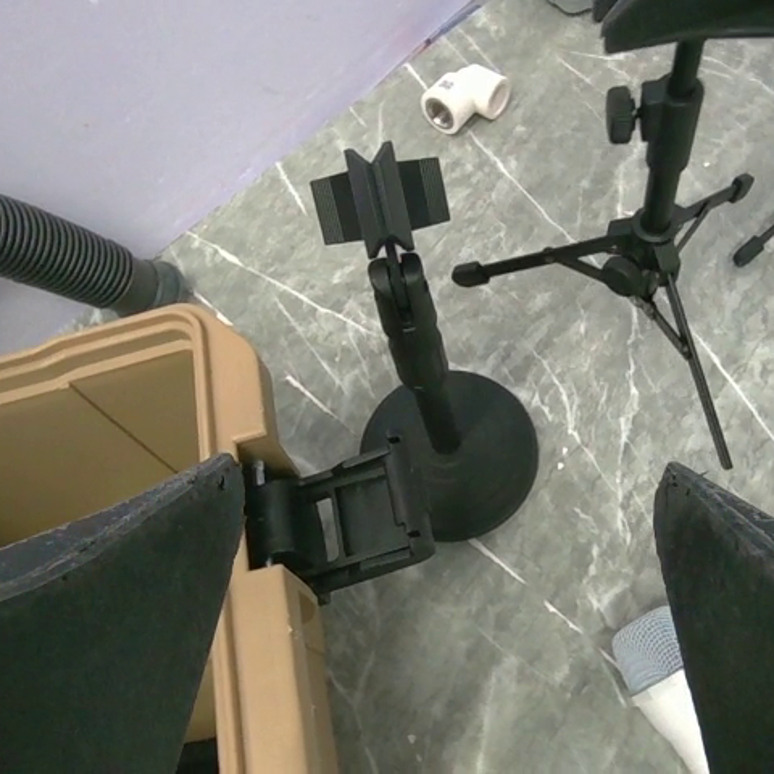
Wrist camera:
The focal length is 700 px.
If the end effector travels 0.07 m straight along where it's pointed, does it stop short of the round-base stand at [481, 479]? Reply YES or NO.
YES

